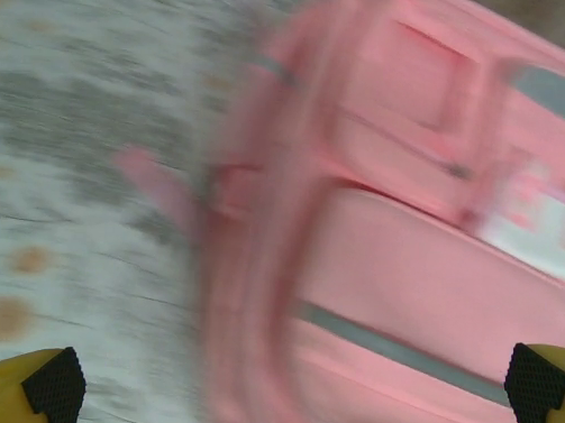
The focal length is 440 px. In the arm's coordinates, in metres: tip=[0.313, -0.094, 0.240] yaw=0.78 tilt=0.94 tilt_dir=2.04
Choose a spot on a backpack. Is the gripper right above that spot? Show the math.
Backpack: pixel (430, 274)
Going straight down, the gripper lands at: (164, 392)
Gap right in the picture ≈ 0.146 m
Gap up in the picture ≈ 0.067 m
Picture right, in the arm's axes = (cos(yaw), sin(yaw)) = (cos(0.78), sin(0.78)) = (0.711, 0.703)
Picture up, in the arm's axes = (-sin(yaw), cos(yaw)) = (-0.703, 0.711)
Move = gap right × picture right + gap up × picture up = 0.146 × (0.711, 0.703) + 0.067 × (-0.703, 0.711) = (0.057, 0.150) m
New position = tip + move = (0.313, -0.094) + (0.057, 0.150) = (0.370, 0.056) m
Distance to move = √(0.057² + 0.150²) = 0.160 m
Lined up (within 0.02 m)? 0.160 ≥ 0.02, so no
